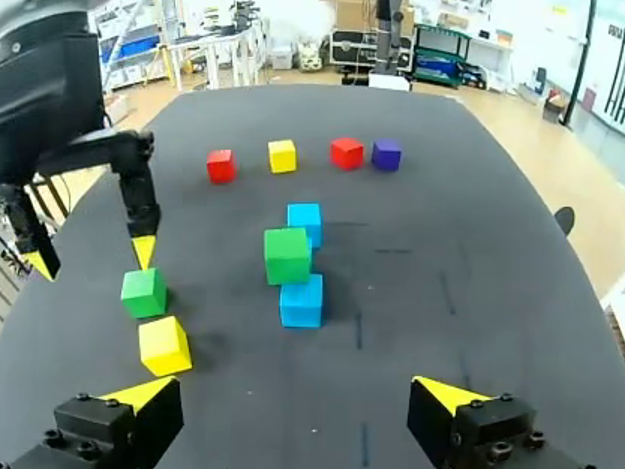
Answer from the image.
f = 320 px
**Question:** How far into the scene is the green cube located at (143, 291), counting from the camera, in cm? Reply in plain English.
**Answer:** In camera coordinates, the green cube located at (143, 291) has a depth of 23.1cm.

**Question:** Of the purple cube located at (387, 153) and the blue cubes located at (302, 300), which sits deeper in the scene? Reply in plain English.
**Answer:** When the purple cube located at (387, 153) and the blue cubes located at (302, 300) are compared by camera distance, the farther is the purple cube.

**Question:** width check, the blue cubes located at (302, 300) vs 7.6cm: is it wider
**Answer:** no

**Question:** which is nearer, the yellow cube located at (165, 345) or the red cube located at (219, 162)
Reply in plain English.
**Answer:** Comparing the yellow cube located at (165, 345) with the red cube located at (219, 162), the nearer to the camera is the yellow cube.

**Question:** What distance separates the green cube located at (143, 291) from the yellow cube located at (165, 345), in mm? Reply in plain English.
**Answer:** Between the green cube located at (143, 291) and the yellow cube located at (165, 345), the distance is 58mm.

